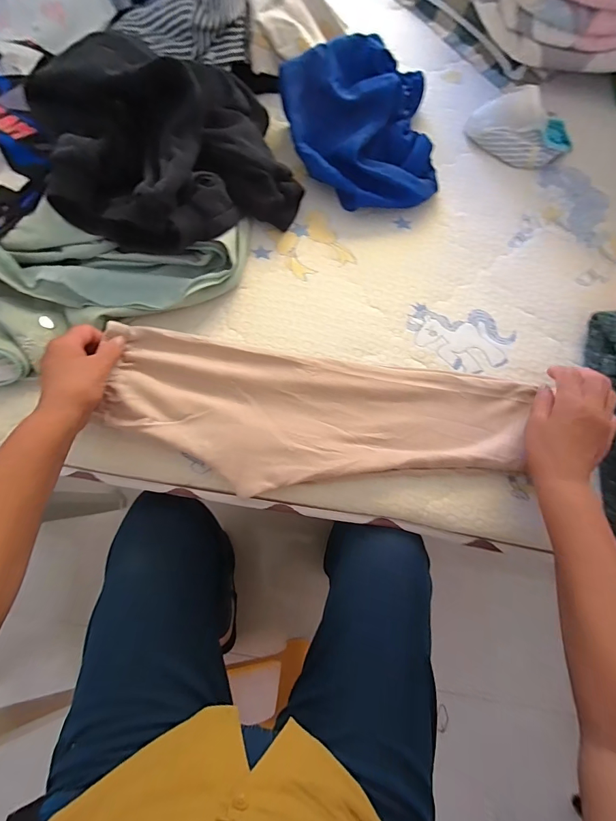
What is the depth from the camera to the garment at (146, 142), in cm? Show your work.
Edges: (45, 191), (304, 191)
True span across the view ≈ 33.1 cm
Apparent span = 304 - 45 = 259 px
Focal length ≈ 380 px
Depth = focal length · true span / apparent span = 380 · 33.1 / 259 = 48.6 cm
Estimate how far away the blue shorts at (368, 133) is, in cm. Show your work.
Edges: (356, 34), (356, 210)
True span across the view ≈ 25.3 cm
Apparent span = 210 - 34 = 176 px
Depth = focal length · true span / apparent span = 380 · 25.3 / 176 = 54.6 cm
